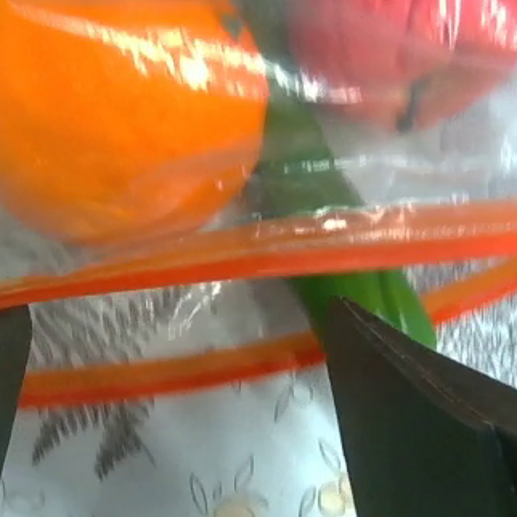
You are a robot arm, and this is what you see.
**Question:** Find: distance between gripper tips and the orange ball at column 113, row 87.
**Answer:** 2.1 in

